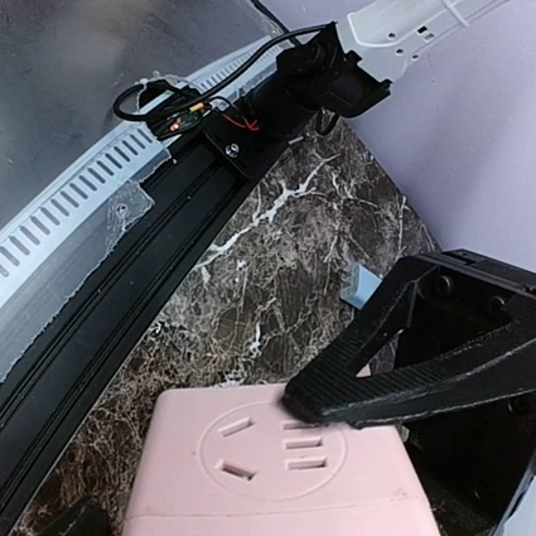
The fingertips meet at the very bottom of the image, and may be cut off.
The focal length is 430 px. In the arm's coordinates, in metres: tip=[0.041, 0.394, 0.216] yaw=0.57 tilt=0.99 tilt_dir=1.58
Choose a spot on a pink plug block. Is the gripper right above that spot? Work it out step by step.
Pink plug block: at (259, 507)
Spot straight below the gripper: (57, 469)
Gap right in the image ≈ -0.016 m, ignoring height (the point only appears right of the landing spot because of the viewpoint)
Gap up in the image ≈ 0.007 m, ignoring height (the point only appears below the landing spot because of the viewpoint)
Image right, in the arm's axes = (cos(yaw), sin(yaw)) = (cos(0.57), sin(0.57)) = (0.842, 0.540)
Image up, in the arm's axes = (-sin(yaw), cos(yaw)) = (-0.540, 0.842)
Move = gap right * image right + gap up * image up = -0.016 * (0.842, 0.540) + 0.007 * (-0.540, 0.842) = (-0.017, -0.003) m
Target = tip + move = (0.041, 0.394) + (-0.017, -0.003) = (0.024, 0.391) m
Distance to move = sqrt((-0.017)^2 + (-0.003)^2) = 0.017 m
Lined up (within 0.02 m)? 0.017 < 0.02, so yes
